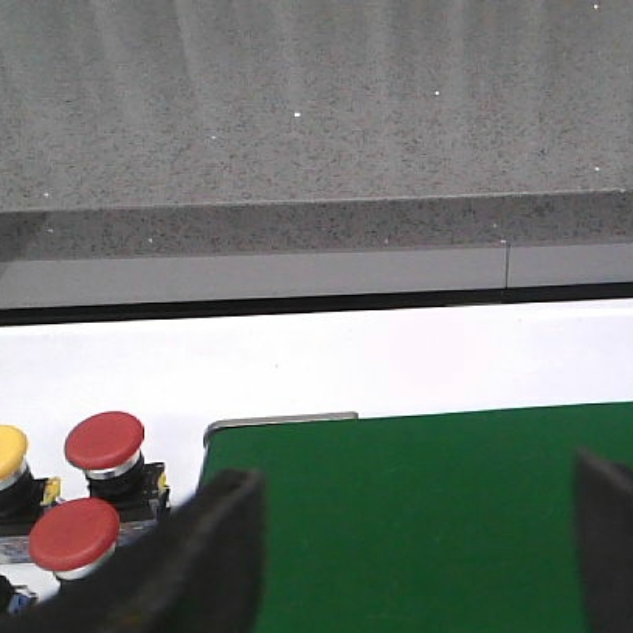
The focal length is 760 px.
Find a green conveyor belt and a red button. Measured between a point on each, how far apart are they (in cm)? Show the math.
Green conveyor belt: at (422, 570), depth ≈ 32.7 cm
Red button: at (101, 442), depth ≈ 38.0 cm
Difference across the image ≈ 16.6 cm
Depth difference = 38.0 - 32.7 = 5.3 cm
Total distance = sqrt(difference across the image^2 + depth difference^2) = sqrt(16.6^2 + 5.3^2) = 17.4 cm
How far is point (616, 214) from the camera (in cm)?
54.0
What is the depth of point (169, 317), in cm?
59.7
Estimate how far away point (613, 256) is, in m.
0.574
